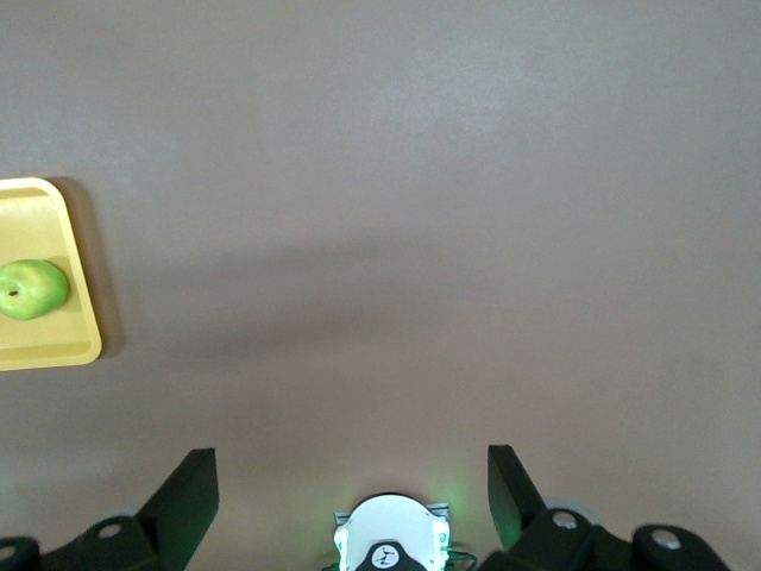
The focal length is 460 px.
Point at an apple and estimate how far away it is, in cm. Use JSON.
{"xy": [32, 290], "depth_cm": 59.0}
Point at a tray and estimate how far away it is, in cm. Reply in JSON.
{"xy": [58, 347], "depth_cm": 67.2}
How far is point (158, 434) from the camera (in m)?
0.721
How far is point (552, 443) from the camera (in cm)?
71.1
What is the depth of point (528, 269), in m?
0.637
